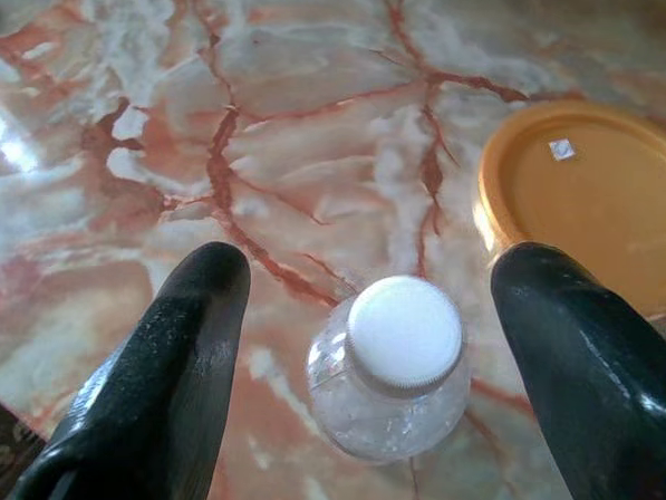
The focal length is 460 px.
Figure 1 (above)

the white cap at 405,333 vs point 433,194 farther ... point 433,194
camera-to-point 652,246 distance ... 22.4 cm
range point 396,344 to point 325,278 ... 15.7 cm
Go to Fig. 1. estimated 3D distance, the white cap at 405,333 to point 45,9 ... 42.5 cm
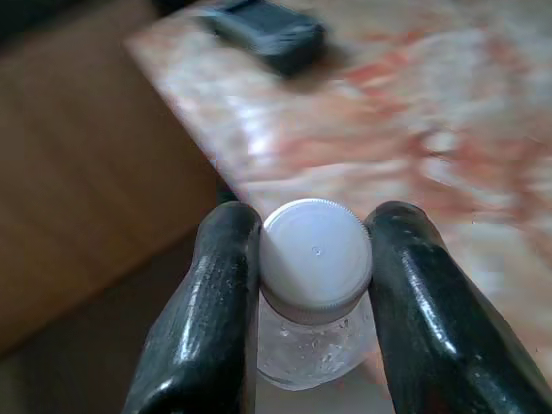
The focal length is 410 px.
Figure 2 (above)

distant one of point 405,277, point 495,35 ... point 495,35
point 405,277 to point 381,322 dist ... 1.7 cm
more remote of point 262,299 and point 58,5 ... point 58,5
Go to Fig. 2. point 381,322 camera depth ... 8.3 cm
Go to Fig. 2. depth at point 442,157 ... 32.7 cm
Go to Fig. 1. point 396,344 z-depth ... 10.8 cm
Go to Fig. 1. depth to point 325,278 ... 26.4 cm
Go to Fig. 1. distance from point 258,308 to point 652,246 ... 20.7 cm
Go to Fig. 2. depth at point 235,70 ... 48.4 cm
